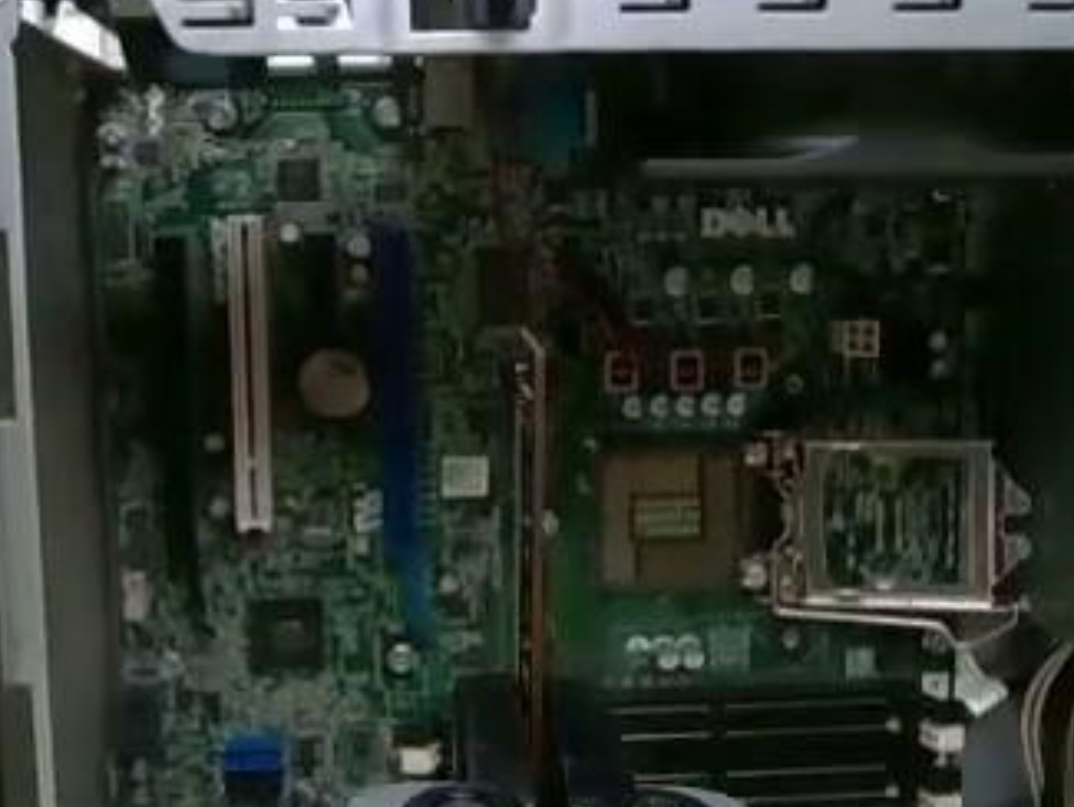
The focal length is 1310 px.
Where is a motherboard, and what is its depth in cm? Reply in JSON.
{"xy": [477, 395], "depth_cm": 37.3}
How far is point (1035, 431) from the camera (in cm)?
35.3
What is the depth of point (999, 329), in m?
0.376
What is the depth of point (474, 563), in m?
0.378
